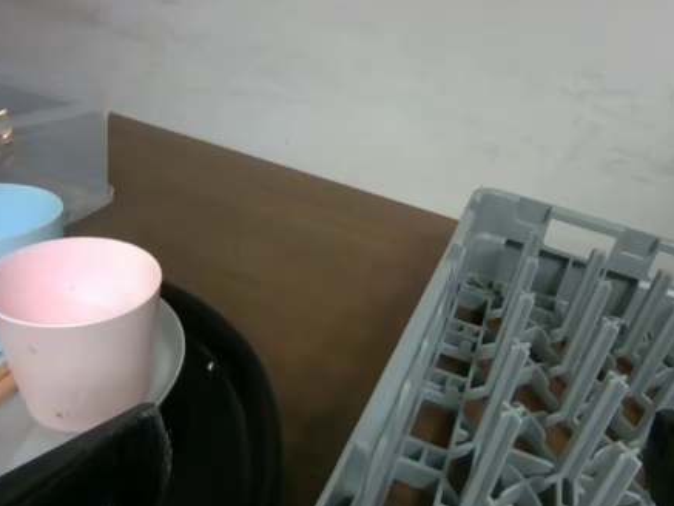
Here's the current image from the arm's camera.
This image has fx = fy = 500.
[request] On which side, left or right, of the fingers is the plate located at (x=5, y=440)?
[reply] Left.
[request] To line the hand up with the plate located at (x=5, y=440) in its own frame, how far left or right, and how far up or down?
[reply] Left by 20.7 centimeters, down by 12.6 centimeters.
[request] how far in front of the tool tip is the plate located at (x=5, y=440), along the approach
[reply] 11.9 centimeters.
